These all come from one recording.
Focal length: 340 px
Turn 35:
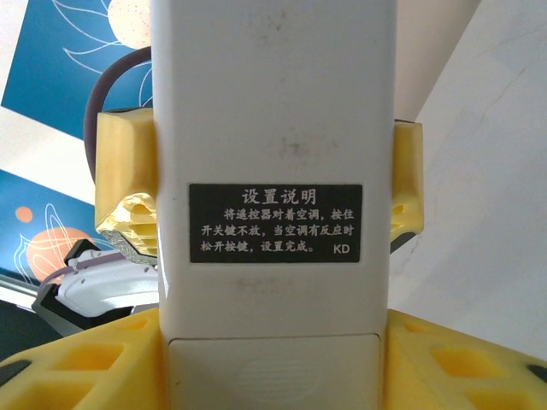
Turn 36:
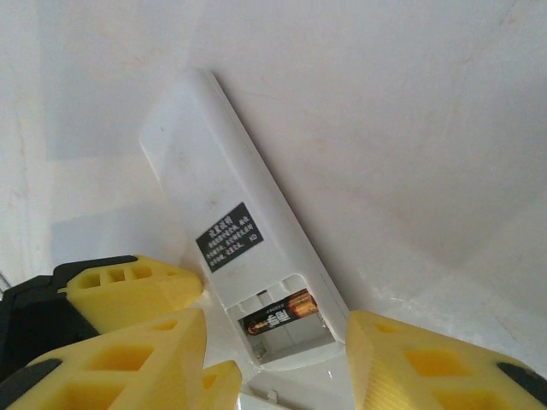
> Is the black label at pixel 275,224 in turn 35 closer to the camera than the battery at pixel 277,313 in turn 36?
yes
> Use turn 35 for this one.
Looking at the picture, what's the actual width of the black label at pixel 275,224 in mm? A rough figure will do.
17 mm
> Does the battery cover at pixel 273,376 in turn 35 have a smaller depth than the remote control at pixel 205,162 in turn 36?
yes
